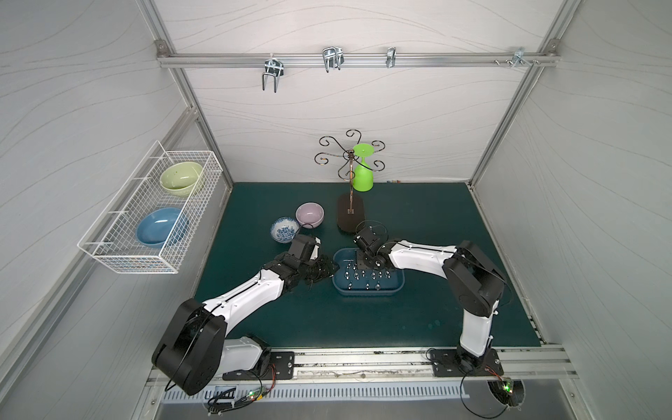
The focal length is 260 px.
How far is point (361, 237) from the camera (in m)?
0.759
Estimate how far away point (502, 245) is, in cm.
107.5
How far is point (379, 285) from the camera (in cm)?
90.5
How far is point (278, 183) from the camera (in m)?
1.241
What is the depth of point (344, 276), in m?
0.928
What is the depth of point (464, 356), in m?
0.664
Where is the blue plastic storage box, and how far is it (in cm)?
(349, 279), 91.2 cm
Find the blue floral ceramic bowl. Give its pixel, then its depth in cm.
(285, 229), 105.1 cm
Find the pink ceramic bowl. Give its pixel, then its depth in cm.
(309, 215), 107.0 cm
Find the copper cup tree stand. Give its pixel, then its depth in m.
(351, 206), 1.078 m
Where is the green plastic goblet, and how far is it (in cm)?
(363, 175), 94.7 cm
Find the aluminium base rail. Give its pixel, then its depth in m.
(496, 364), 0.751 m
